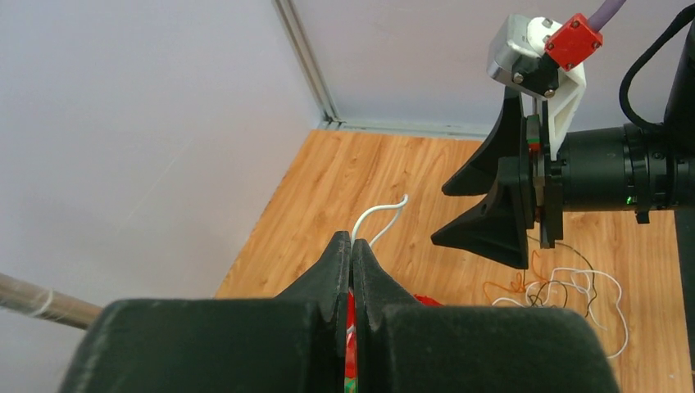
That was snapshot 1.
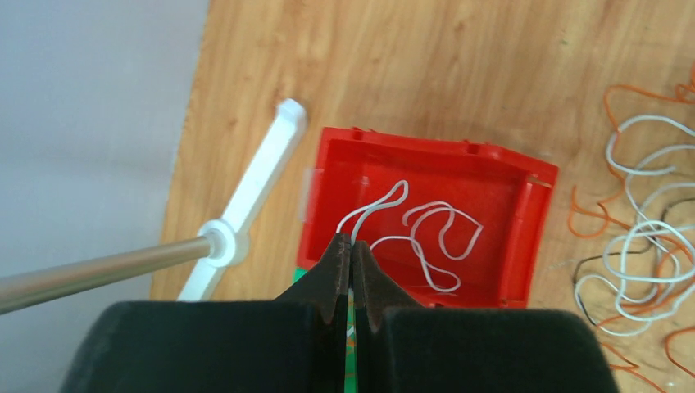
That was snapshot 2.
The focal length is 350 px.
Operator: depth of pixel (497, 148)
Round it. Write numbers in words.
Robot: twenty-four centimetres
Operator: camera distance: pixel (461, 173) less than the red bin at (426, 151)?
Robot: no
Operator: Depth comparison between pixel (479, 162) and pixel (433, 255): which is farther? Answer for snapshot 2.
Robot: pixel (433, 255)
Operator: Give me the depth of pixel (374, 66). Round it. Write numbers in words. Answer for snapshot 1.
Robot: seventy-six centimetres
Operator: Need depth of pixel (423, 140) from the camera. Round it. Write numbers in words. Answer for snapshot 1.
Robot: seventy-six centimetres
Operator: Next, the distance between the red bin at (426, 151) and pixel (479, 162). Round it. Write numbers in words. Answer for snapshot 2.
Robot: four centimetres
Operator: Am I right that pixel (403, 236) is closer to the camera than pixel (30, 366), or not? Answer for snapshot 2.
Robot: yes
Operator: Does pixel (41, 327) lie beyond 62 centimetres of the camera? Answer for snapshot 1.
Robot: no
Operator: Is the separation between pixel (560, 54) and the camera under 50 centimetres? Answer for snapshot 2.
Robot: yes
